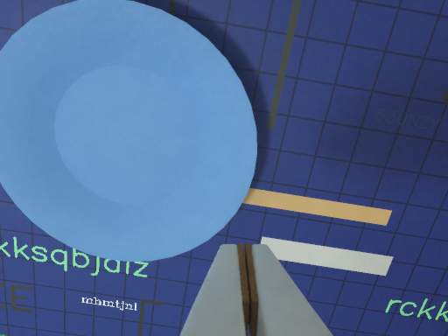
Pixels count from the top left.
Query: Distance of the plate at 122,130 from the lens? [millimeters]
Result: 255 mm
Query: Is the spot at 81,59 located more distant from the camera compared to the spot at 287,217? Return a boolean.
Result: false
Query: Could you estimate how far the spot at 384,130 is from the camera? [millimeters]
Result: 254 mm
